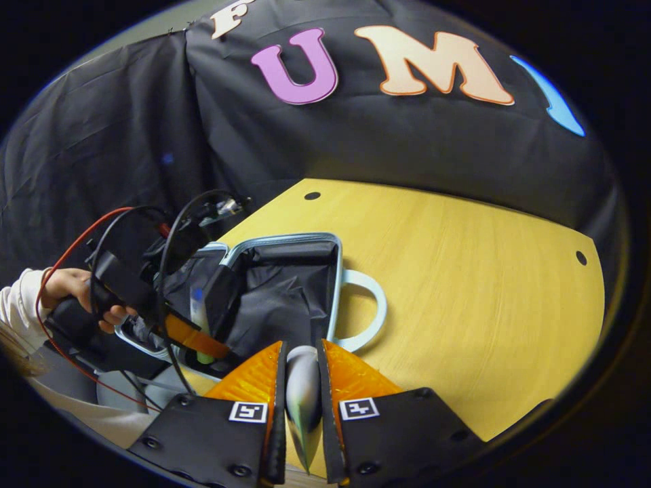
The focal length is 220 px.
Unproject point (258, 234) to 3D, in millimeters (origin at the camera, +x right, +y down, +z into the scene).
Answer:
(-194, -31, 606)

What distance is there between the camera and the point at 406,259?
0.423 meters

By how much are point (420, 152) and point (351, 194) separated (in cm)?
27.2

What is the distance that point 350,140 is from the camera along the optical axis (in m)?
0.612

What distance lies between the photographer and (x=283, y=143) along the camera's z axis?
29.04 inches

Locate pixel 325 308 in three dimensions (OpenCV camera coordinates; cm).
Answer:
(0.2, 11.9, 33.9)

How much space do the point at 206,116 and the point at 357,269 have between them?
3.352ft

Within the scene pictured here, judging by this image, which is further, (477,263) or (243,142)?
(243,142)

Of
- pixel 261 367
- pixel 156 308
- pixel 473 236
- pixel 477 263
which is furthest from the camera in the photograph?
pixel 473 236

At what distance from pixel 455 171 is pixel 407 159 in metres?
0.151

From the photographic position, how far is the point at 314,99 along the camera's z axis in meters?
0.527

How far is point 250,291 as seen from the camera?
0.400 meters

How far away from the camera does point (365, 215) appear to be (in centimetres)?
57.6

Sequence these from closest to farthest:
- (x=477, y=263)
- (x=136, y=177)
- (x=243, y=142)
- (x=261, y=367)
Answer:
(x=261, y=367) < (x=477, y=263) < (x=136, y=177) < (x=243, y=142)

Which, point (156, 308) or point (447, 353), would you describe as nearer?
point (156, 308)

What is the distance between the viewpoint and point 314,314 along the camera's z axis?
33.7cm

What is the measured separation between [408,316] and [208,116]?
1152 millimetres

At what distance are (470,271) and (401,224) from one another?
0.220 m

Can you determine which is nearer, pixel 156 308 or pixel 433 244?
pixel 156 308

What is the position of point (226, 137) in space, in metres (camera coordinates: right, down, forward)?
(-0.444, -0.576, 0.830)

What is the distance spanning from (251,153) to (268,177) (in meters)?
0.153

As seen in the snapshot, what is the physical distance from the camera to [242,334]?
0.326 metres

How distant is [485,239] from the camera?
1.354 feet
